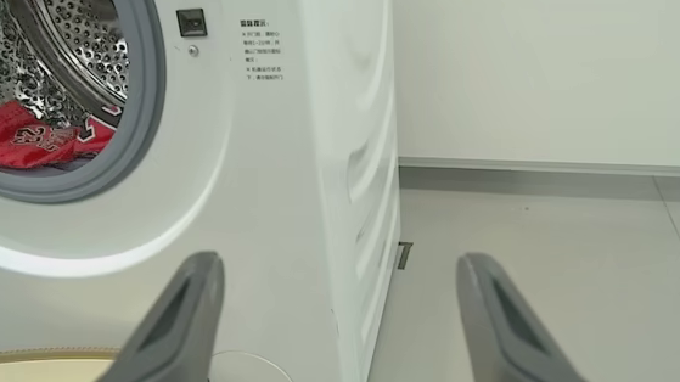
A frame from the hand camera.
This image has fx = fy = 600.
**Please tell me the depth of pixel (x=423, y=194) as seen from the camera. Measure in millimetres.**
1199 millimetres

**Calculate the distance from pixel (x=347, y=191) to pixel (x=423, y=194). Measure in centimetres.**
62.7 centimetres

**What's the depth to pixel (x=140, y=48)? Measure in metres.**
0.484 metres

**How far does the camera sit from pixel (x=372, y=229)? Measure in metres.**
0.750 metres

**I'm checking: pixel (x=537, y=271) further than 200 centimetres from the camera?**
no

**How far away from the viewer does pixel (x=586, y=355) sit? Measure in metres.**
0.755 metres

